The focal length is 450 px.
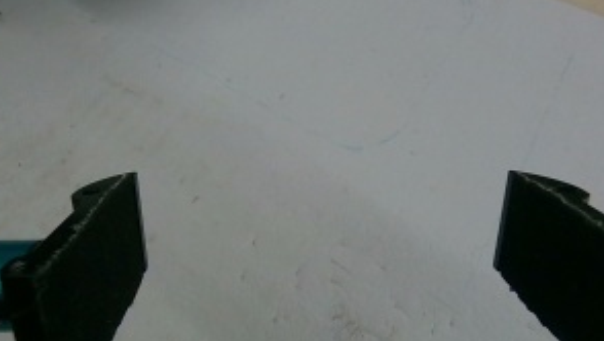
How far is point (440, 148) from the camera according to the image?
0.888 ft

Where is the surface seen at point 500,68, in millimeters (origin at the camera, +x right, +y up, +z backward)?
(131, 67, -305)

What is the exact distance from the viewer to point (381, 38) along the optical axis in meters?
0.313

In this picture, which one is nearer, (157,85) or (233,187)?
(233,187)

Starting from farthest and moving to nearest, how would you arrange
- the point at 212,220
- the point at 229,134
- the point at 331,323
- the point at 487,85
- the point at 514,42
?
the point at 514,42 → the point at 487,85 → the point at 229,134 → the point at 212,220 → the point at 331,323

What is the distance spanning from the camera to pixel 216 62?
295 mm

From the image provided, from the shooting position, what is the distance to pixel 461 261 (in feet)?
0.778

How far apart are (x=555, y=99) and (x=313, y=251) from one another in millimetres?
188

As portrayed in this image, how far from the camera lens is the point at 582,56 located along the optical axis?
314 millimetres

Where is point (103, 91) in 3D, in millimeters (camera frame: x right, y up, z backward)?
(-128, 51, -280)

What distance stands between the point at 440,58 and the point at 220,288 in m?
0.207

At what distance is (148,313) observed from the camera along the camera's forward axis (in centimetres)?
21.5

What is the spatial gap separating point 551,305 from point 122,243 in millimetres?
87

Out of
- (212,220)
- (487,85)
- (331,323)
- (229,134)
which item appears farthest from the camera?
(487,85)

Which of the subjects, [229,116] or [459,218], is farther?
[229,116]

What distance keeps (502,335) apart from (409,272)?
0.051 meters

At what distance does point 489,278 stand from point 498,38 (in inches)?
6.87

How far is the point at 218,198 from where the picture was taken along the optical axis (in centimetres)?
24.7

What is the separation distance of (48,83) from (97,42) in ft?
0.147

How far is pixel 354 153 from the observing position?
0.266 metres

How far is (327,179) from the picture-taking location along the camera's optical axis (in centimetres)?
25.7

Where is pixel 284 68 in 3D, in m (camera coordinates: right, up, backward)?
(-0.012, 0.067, -0.295)

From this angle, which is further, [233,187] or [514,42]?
[514,42]
